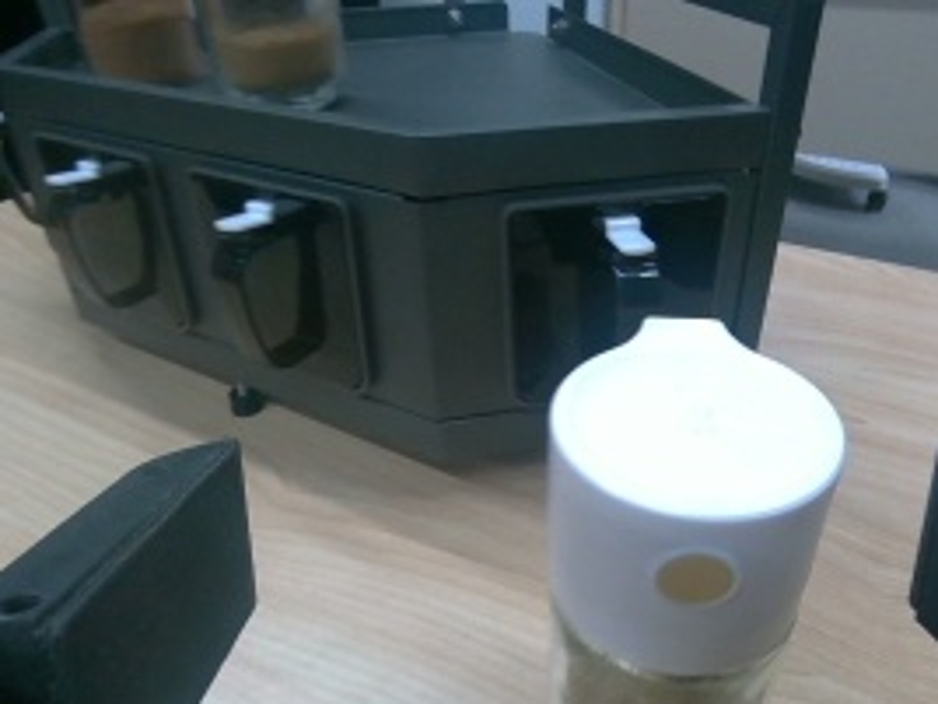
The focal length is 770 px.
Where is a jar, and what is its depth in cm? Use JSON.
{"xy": [694, 436], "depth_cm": 16.2}
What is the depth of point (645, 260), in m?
0.280
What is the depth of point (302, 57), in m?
0.350
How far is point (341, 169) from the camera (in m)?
0.282
